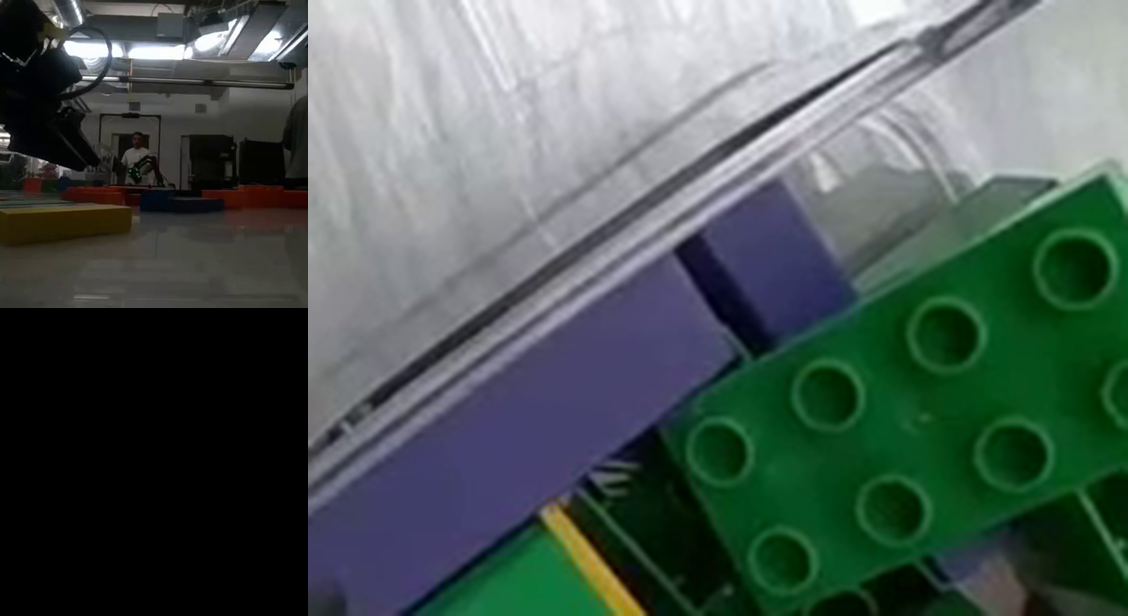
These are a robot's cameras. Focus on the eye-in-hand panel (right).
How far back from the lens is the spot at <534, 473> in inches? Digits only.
7.0
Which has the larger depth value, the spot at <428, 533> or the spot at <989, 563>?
spot at <989, 563>
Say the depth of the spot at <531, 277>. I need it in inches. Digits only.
8.6
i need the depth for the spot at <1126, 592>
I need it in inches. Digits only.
7.8
